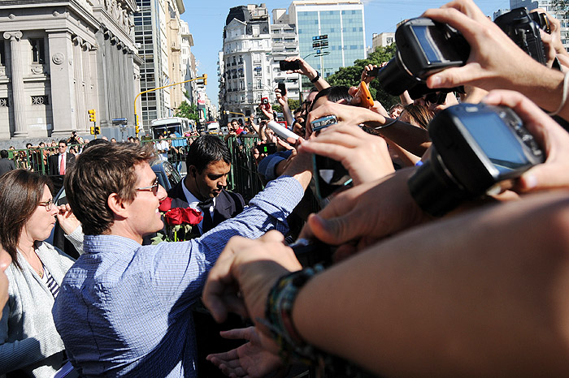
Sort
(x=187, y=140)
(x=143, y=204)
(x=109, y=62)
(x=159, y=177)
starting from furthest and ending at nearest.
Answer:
(x=109, y=62), (x=187, y=140), (x=159, y=177), (x=143, y=204)

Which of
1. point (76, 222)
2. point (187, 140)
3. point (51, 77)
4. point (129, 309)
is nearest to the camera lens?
point (129, 309)

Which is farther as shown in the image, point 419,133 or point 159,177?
point 159,177

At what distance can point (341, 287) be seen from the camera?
86 cm

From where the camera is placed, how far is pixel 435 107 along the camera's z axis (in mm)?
3781

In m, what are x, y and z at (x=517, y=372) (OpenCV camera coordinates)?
(0.36, 0.29, 0.79)

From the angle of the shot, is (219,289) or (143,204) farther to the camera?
(143,204)

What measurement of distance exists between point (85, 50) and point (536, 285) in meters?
50.7

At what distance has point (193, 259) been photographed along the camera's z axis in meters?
2.18

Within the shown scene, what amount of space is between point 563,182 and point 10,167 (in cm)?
1490

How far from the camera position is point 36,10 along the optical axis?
40.1 metres

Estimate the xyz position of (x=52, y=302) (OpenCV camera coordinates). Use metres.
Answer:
(-1.50, 0.73, 3.27)

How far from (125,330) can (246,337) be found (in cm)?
69

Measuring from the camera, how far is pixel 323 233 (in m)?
1.05

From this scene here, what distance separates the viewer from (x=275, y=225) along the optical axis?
2373mm

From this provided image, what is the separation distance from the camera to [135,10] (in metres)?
71.5

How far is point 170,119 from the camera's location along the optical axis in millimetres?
45531

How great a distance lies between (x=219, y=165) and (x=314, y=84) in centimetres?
124

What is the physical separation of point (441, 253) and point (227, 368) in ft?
5.13

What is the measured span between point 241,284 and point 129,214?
64.9 inches

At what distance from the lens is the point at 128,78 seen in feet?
213

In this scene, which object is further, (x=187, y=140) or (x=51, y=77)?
(x=51, y=77)

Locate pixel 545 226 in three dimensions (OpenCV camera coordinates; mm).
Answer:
(371, 54, 720)
